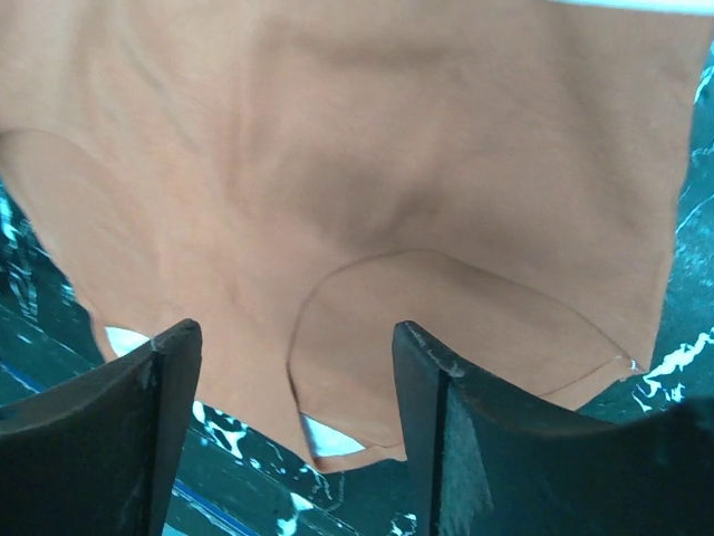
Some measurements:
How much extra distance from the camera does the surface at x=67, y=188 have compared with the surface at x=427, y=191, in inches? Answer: Around 3.0 in deeper.
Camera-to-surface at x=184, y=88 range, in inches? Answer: It's roughly 7.8 in from the lens.
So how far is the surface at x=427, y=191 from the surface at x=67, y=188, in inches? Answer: I get 7.9 in.
